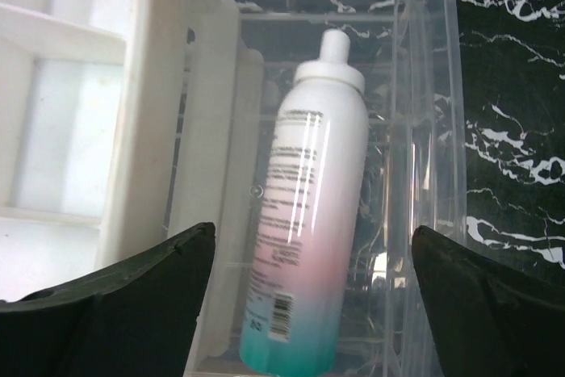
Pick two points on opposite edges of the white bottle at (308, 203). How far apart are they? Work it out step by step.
True size ≈ 4.2 cm
Edges: (262, 196), (356, 211)
Apparent size = √((356 − 262)² + (211 − 196)²) = 95 px
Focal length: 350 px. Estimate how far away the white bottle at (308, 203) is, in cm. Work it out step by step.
Distance = focal length × true size ÷ apparent size = 350 × 4.2 ÷ 95 = 15.5 cm
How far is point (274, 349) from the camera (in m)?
0.145
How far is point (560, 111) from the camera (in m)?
0.321
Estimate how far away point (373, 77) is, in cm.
33.6
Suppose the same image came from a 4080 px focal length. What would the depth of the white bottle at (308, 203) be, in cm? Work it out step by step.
Distance = focal length × true size ÷ apparent size = 4080 × 4.2 ÷ 95 = 180.4 cm
